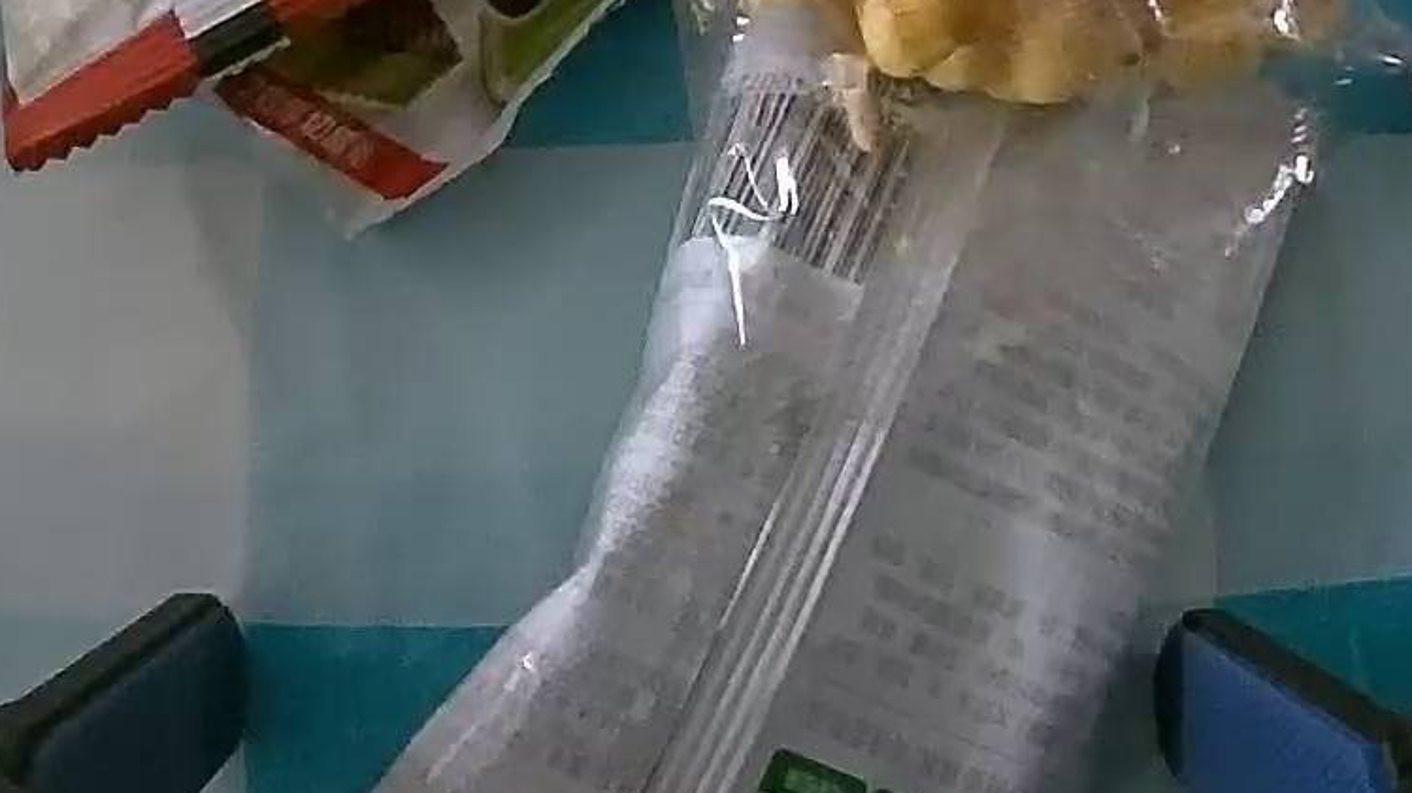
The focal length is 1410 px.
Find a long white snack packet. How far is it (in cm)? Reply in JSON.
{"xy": [781, 748], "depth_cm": 13.0}
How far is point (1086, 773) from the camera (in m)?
0.138
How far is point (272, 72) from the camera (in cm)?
14.8
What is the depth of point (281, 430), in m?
0.156
